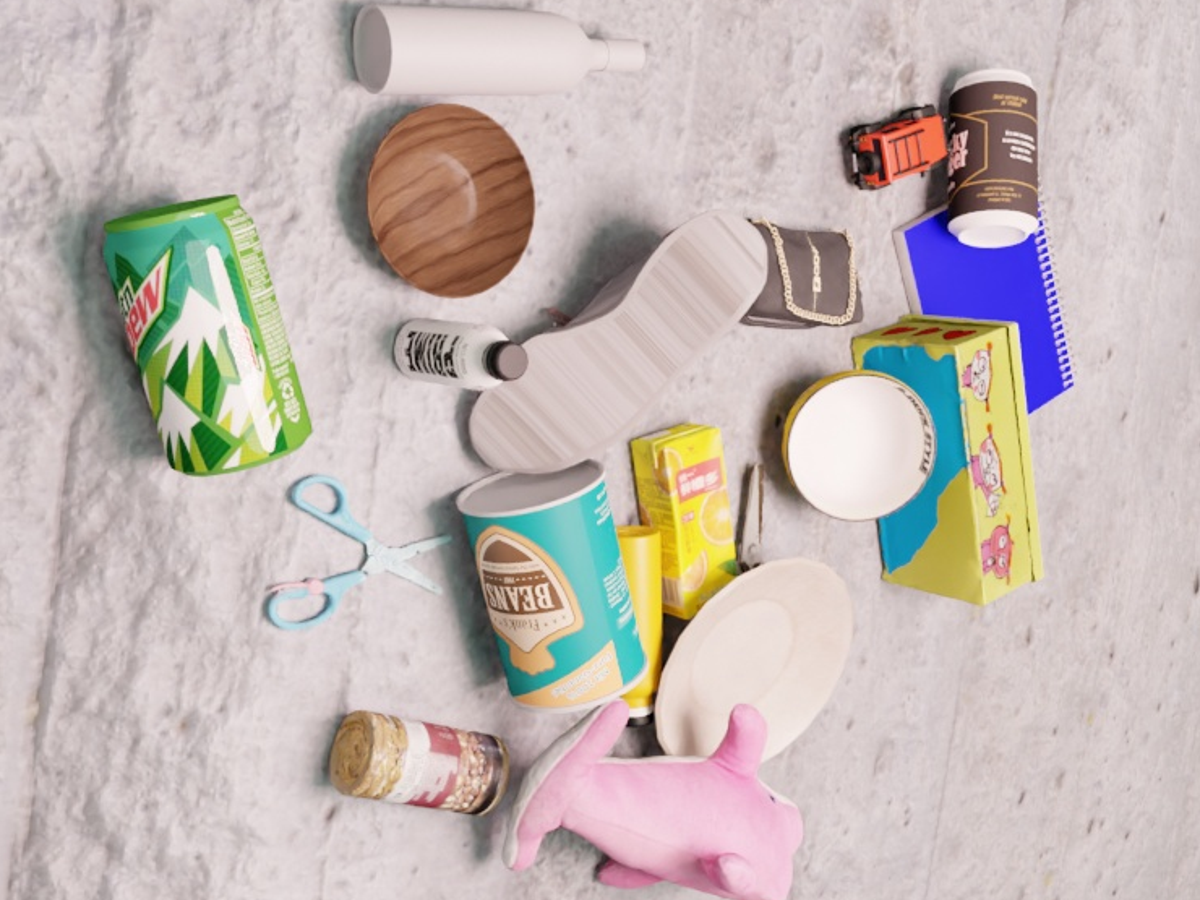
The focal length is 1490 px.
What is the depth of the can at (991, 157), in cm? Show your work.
Edge pixels: (993, 67), (991, 248)
Physical span across the view ≈ 14.6 cm
Apparent span = √((993 - 991)² + (248 - 67)²) = 181 px
Distance from the camera = focal length · physical span / apparent span = 1490 · 14.6 / 181 = 120.2 cm
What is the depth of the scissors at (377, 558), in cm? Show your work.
Edge pixels: (267, 589), (440, 588)
Physical span across the view ≈ 11.1 cm
Apparent span = √((440 - 267)² + (589 - 588)²) = 173 px
Distance from the camera = focal length · physical span / apparent span = 1490 · 11.1 / 173 = 95.6 cm
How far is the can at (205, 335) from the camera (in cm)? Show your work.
Edge pixels: (168, 205), (244, 469)
Physical span across the view ≈ 15.5 cm
Apparent span = √((244 - 168)² + (469 - 205)²) = 275 px
Distance from the camera = focal length · physical span / apparent span = 1490 · 15.5 / 275 = 84.0 cm
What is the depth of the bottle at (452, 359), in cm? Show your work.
Edge pixels: (392, 346), (527, 365)
Physical span across the view ≈ 8.5 cm
Apparent span = √((527 - 392)² + (365 - 346)²) = 136 px
Distance from the camera = focal length · physical span / apparent span = 1490 · 8.5 / 136 = 93.1 cm
